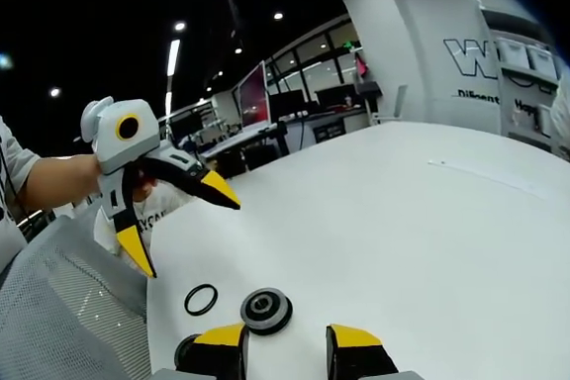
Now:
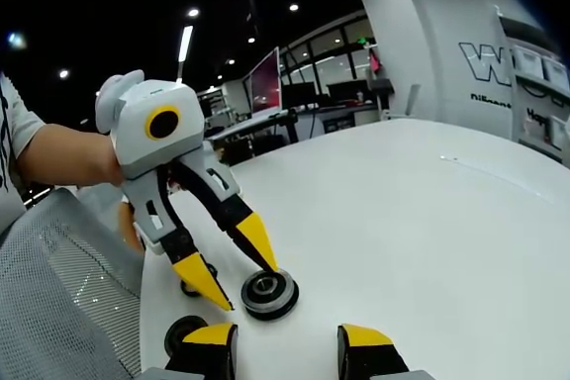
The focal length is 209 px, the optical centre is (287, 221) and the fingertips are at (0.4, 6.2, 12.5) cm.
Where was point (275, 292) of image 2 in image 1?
[271, 310]
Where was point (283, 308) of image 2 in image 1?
[279, 324]
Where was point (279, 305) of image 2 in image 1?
[275, 321]
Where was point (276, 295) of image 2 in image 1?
[272, 312]
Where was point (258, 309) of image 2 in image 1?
[257, 326]
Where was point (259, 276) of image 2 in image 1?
[256, 296]
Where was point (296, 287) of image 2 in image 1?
[289, 304]
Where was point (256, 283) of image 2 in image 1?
[253, 302]
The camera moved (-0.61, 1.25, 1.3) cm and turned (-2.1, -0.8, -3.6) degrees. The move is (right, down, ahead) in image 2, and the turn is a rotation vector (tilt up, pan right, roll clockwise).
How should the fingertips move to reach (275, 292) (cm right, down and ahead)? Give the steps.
In image 1: (271, 310)
Lens distortion: small
Without the rotation = (271, 310) rotated by (2.1, 0.8, 3.6) degrees = (269, 300)
Parallax in y = 300 - 292 = 8 px, too small to triangulate
Depth by eye ≈ 14.7 cm
Right of the camera ≈ -0.9 cm
Down from the camera ≈ 5.2 cm
Offset = (right, down, depth) - fingertips = (-0.9, 5.2, 14.7) - (0.4, 6.2, 12.5) = (-1.3, -1.0, 2.2) cm
If I closed now, would that point be between the fingertips? no
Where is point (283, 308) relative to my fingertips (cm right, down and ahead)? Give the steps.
In image 1: (279, 324)
Lens distortion: small
Without the rotation = (279, 324) rotated by (2.1, 0.8, 3.6) degrees = (276, 314)
Parallax in x = 276 - 283 = -7 px, too small to triangulate
Depth by eye ≈ 14.2 cm
Right of the camera ≈ -0.3 cm
Down from the camera ≈ 6.3 cm
Offset = (right, down, depth) - fingertips = (-0.3, 6.3, 14.2) - (0.4, 6.2, 12.5) = (-0.7, 0.1, 1.7) cm
If I closed now, would that point be between the fingertips? no
